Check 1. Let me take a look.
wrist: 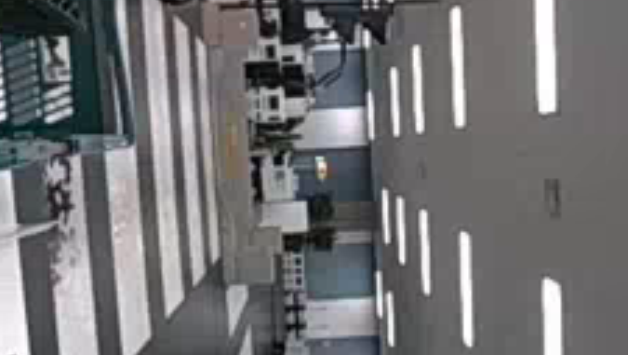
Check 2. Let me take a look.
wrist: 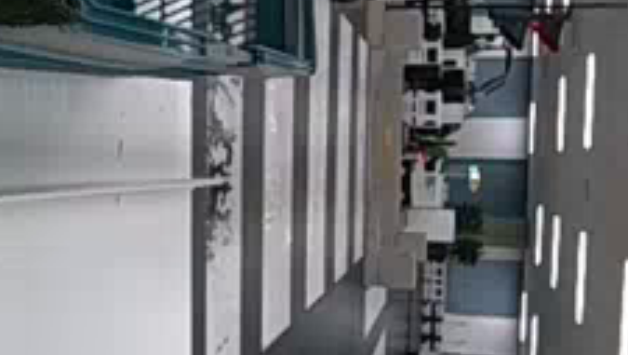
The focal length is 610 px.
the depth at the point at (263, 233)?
~3.21 m

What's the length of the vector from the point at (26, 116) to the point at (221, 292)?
~2.35 m

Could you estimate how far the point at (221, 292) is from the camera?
~2.68 m

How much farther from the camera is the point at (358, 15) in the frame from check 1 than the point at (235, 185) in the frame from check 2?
3.76 m

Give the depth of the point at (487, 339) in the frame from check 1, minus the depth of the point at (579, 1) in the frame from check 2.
-3.10 m

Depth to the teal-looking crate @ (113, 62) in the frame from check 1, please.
~0.49 m

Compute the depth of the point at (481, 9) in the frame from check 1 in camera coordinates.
~5.60 m

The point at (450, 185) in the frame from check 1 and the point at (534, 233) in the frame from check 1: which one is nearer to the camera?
the point at (534, 233) in the frame from check 1

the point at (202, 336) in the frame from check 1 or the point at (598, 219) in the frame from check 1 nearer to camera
the point at (598, 219) in the frame from check 1

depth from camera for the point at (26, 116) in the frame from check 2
~0.41 m

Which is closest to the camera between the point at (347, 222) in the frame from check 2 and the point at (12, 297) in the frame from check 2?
the point at (12, 297) in the frame from check 2

